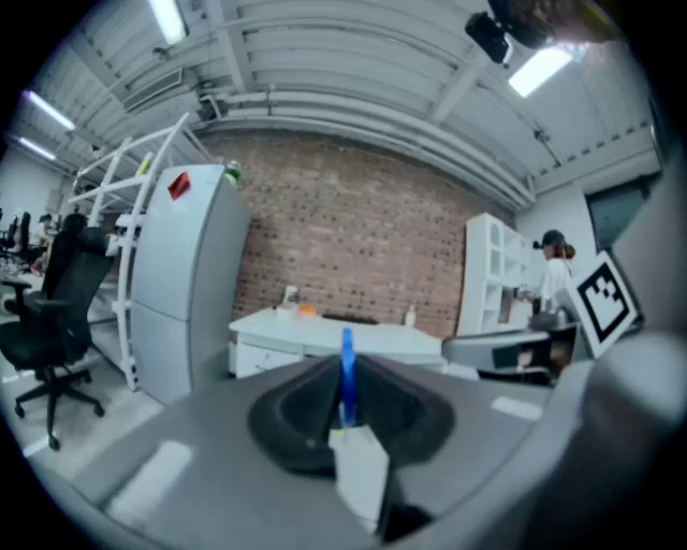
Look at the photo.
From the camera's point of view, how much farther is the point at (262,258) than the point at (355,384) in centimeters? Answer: 113 centimeters.
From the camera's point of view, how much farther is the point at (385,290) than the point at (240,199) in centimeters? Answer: 42 centimeters.
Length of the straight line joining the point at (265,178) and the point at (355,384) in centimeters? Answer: 167 centimeters.
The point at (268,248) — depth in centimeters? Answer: 124 centimeters.
